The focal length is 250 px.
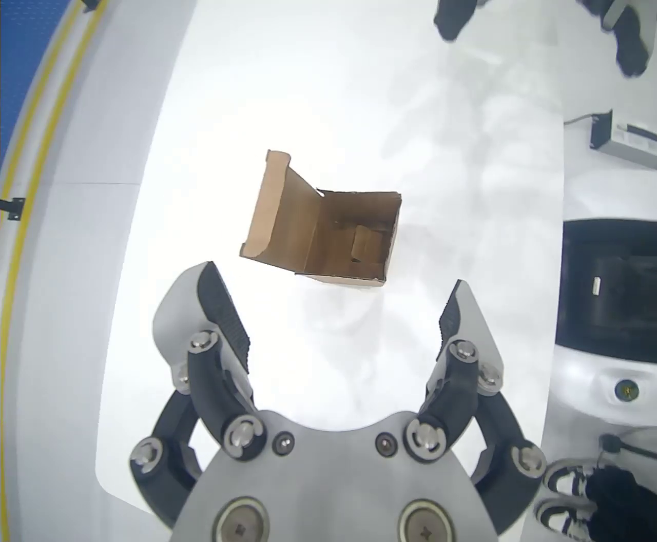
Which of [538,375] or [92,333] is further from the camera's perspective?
[92,333]

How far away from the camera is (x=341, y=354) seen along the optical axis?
0.998 ft

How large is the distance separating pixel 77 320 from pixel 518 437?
1.693m

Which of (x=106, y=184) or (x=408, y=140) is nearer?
(x=408, y=140)

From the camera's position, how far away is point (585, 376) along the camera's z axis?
17.63 inches

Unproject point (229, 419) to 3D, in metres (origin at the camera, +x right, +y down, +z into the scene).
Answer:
(-0.029, 0.040, 0.065)

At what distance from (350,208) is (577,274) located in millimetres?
661

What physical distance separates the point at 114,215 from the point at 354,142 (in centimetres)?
137.7

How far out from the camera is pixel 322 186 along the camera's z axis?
33.0cm

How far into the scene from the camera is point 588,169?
0.834 meters

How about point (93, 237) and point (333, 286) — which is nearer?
point (333, 286)

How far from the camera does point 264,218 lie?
164mm

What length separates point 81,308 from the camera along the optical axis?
1126 millimetres

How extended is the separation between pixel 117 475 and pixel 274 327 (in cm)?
34.4

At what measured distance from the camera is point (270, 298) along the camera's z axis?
0.326 metres

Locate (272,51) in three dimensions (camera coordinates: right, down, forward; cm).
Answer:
(-9.8, -34.2, 36.4)

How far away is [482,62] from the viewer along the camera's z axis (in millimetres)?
312

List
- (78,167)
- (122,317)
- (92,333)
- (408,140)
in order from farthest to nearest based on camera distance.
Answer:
(78,167) → (92,333) → (122,317) → (408,140)

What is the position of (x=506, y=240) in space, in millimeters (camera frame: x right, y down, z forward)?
(204, -36, 287)

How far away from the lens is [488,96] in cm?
30.7

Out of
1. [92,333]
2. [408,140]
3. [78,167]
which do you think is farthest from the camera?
[78,167]

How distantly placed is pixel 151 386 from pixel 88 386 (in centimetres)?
121.0
